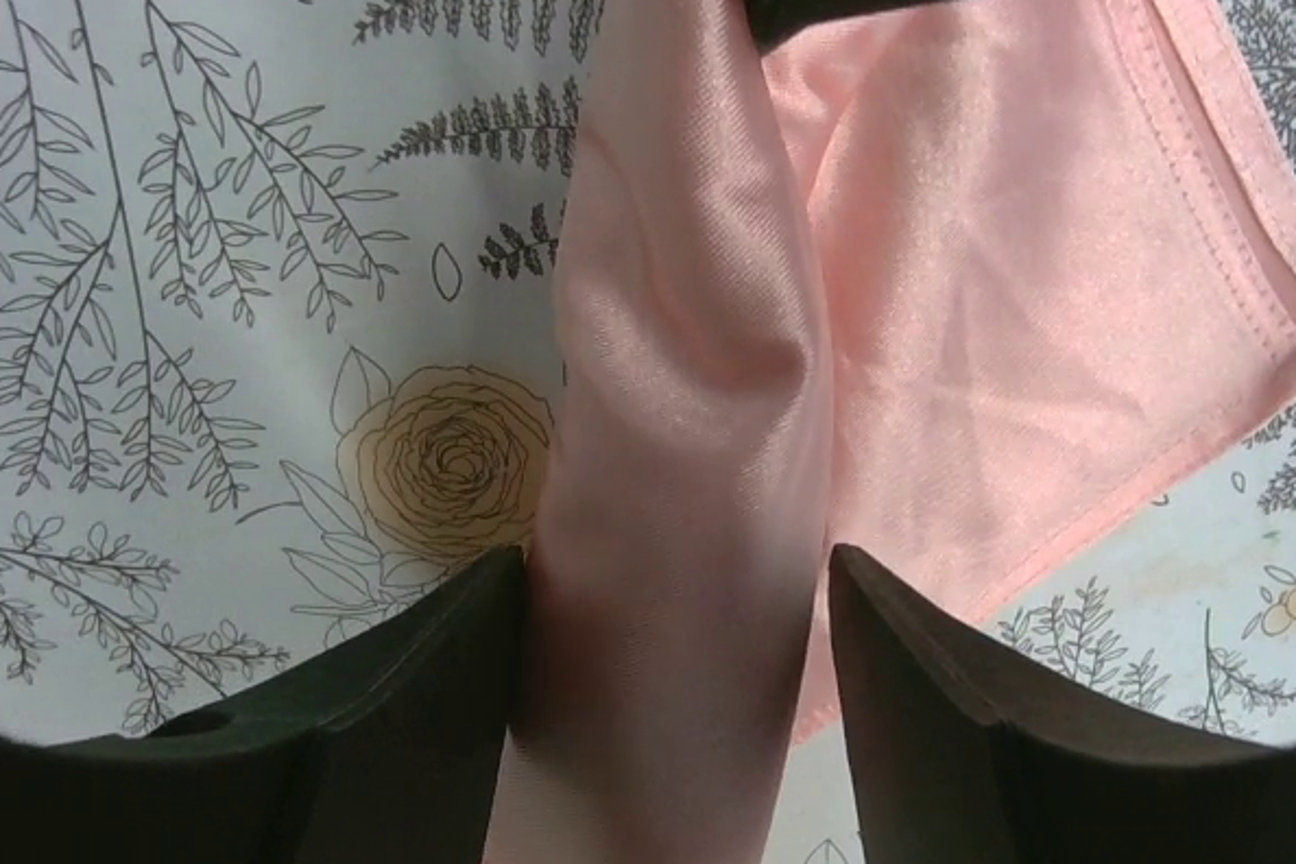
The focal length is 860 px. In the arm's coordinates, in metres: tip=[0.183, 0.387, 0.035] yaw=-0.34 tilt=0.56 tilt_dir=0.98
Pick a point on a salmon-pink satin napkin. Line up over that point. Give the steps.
Salmon-pink satin napkin: pixel (924, 284)
Spot straight below the gripper: (675, 567)
Offset right in the picture: about 0.047 m
Offset up in the picture: about 0.046 m
Picture right, in the arm's axes = (cos(yaw), sin(yaw)) = (cos(-0.34), sin(-0.34)) = (0.943, -0.333)
Picture up, in the arm's axes = (-sin(yaw), cos(yaw)) = (0.333, 0.943)
Move = offset right * picture right + offset up * picture up = 0.047 * (0.943, -0.333) + 0.046 * (0.333, 0.943) = (0.060, 0.028) m
Goal = tip + move = (0.183, 0.387) + (0.060, 0.028) = (0.243, 0.415) m
Distance to move = sqrt(0.060^2 + 0.028^2) = 0.066 m
Lined up already (within 0.02 m)? 0.066 >= 0.02, so no
